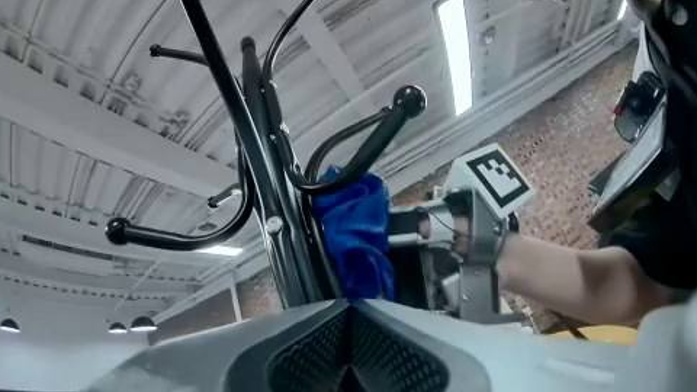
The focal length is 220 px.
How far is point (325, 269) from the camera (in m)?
0.147
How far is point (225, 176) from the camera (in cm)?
208.5
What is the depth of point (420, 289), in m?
0.195
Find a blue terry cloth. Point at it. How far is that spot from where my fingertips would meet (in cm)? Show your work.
Where the fingertips would meet: at (360, 292), depth ~ 11.0 cm
Blue terry cloth: at (353, 215), depth ~ 16.1 cm
Ahead = object depth - fingertip depth = 16.1 - 11.0 = 5.1 cm
Right of the fingertips ~ -0.2 cm
Down from the fingertips ~ -3.6 cm
Straight-line distance = sqrt(ahead**2 + right**2 + down**2) = sqrt(5.1**2 + (-0.2)**2 + (-3.6)**2) = 6.2 cm
